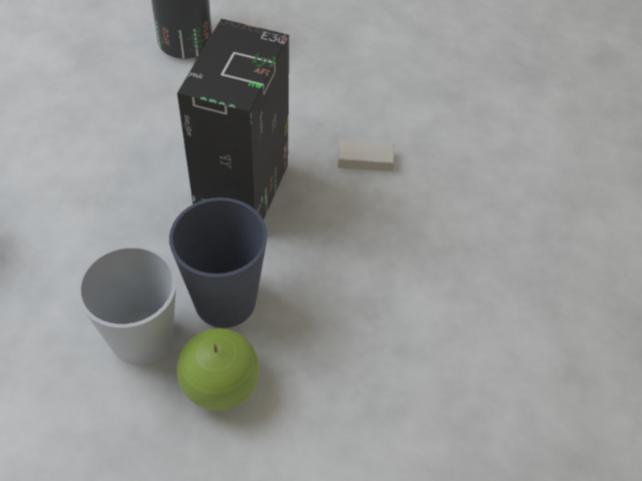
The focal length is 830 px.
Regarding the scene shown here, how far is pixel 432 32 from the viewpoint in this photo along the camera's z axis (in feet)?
3.26

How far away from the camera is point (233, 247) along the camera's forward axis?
0.74 m

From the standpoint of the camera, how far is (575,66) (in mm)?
967

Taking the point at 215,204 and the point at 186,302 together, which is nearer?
the point at 215,204

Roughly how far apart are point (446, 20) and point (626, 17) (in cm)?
22.6

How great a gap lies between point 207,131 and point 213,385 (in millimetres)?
213

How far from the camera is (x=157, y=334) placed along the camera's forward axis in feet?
2.23

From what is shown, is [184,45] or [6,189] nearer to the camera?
[6,189]

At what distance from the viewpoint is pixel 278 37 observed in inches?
28.19

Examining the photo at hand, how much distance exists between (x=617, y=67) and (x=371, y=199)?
0.36 meters

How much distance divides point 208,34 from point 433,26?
273mm

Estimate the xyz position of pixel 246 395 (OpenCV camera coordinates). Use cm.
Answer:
(-6.1, 12.7, 67.5)

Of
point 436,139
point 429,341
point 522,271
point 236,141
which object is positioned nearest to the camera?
point 236,141

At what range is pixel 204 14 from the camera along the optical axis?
909mm

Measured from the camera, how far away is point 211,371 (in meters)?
0.66

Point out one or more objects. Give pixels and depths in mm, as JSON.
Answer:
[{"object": "box", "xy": [237, 115], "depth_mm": 672}, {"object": "cup", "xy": [220, 250], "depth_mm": 746}, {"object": "block", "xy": [366, 155], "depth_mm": 853}]

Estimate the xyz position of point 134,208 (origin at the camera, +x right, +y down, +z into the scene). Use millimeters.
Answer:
(-186, -32, 821)

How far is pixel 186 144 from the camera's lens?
0.72 metres
